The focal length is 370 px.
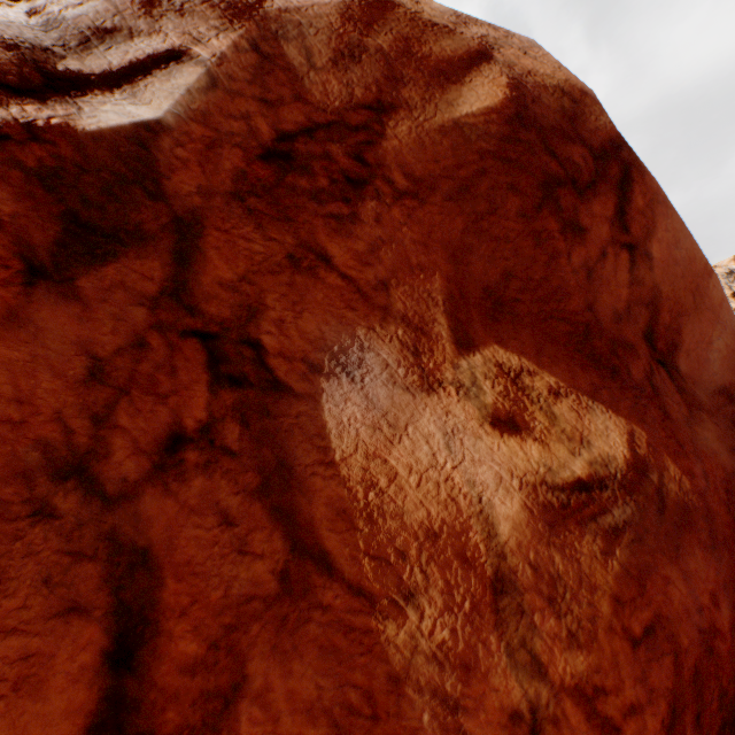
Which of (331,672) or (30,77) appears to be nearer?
(331,672)

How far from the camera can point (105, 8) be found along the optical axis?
3645 mm

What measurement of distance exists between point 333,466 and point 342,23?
187 inches

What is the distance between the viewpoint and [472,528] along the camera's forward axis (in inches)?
108

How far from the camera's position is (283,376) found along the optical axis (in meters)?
2.85

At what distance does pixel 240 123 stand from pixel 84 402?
2813mm

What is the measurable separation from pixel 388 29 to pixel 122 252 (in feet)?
13.0

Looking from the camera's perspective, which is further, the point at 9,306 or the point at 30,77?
the point at 30,77

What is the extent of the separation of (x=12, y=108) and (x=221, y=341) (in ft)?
7.11

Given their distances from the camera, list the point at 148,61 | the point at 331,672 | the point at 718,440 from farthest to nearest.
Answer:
the point at 718,440 → the point at 148,61 → the point at 331,672

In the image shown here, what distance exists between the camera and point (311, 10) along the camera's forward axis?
405 cm

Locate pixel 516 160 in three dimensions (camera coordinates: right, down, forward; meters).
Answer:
(1.67, -2.33, 4.13)

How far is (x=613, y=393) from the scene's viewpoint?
3.95 metres

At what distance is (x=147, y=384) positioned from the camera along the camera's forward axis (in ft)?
7.82

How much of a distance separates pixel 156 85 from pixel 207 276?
192 cm

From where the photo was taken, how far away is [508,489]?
2.95 metres

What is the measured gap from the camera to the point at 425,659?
93.9 inches

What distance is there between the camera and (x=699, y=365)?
16.3ft

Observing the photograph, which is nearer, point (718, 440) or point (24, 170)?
point (24, 170)

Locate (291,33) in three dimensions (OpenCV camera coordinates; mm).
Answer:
(-814, -3555, 3916)

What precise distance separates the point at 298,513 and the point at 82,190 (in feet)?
8.89

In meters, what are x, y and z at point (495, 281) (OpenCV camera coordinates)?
(1.39, -0.93, 3.99)

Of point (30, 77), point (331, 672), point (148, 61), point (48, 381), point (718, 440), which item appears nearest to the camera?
point (48, 381)
